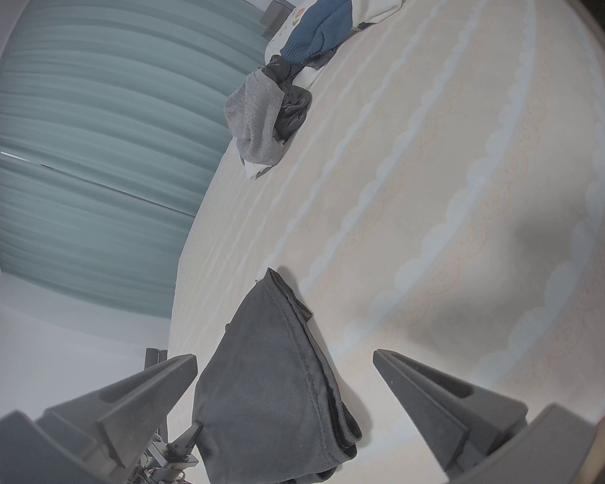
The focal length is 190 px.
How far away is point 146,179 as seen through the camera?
120.8 centimetres

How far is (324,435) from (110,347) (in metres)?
2.867

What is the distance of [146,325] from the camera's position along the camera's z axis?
183.2 cm

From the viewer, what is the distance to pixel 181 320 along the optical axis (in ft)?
2.209

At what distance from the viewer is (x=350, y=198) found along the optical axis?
0.616ft

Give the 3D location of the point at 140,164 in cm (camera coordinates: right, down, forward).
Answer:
(-120.4, -62.7, 112.9)

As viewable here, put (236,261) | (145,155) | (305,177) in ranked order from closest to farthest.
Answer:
(305,177), (236,261), (145,155)

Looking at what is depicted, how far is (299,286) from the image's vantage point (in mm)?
204

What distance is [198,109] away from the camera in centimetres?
111.5

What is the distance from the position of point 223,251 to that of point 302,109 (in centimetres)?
35.5

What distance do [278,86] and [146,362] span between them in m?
2.712

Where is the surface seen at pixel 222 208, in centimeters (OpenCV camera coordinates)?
(-26.4, -11.4, 60.7)

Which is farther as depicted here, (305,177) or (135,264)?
(135,264)

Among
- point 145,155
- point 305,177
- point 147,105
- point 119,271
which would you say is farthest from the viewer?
point 119,271

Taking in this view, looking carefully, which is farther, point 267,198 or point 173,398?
point 267,198

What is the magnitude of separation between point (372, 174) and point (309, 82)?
35.5 cm

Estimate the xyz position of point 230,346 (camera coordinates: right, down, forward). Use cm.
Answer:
(-9.7, 14.2, 23.1)

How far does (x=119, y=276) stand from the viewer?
151.1cm

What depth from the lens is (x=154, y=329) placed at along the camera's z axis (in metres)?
1.880

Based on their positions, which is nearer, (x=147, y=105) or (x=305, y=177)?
(x=305, y=177)

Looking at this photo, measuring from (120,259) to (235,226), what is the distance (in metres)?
1.944

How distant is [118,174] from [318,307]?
5.895ft

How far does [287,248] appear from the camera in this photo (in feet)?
0.791
